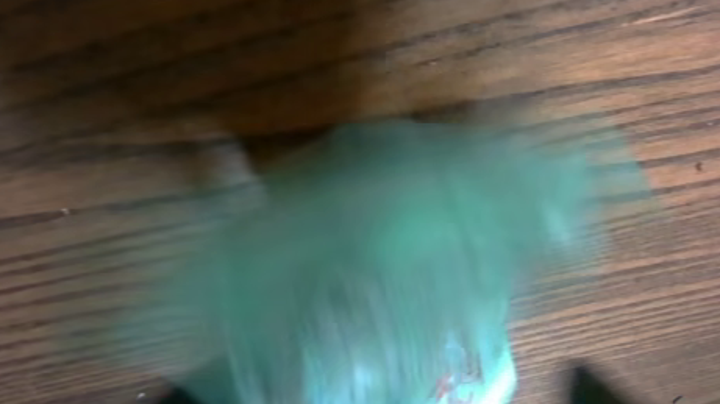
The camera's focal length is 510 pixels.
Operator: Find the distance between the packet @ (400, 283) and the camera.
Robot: The distance between the camera and the packet @ (400, 283) comes out to 12.0 cm.
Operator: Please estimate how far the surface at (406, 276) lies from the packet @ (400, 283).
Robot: The segment joining the surface at (406, 276) and the packet @ (400, 283) has a length of 0.2 cm.
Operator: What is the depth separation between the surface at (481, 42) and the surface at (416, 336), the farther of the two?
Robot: Compared with the surface at (481, 42), the surface at (416, 336) is farther from the lens by 2.7 cm.
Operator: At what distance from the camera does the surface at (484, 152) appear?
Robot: The surface at (484, 152) sits 10.9 cm from the camera.
